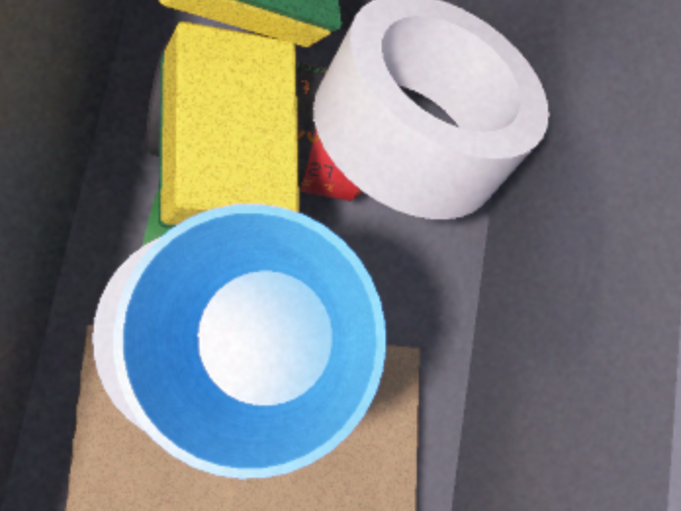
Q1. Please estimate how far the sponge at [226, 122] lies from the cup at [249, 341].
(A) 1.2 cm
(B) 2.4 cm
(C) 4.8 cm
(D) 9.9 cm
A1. (D)

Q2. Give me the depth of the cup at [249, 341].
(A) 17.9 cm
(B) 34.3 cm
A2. (B)

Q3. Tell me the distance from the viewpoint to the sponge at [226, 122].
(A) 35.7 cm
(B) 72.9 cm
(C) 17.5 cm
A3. (A)

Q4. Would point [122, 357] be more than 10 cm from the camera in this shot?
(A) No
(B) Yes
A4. (B)

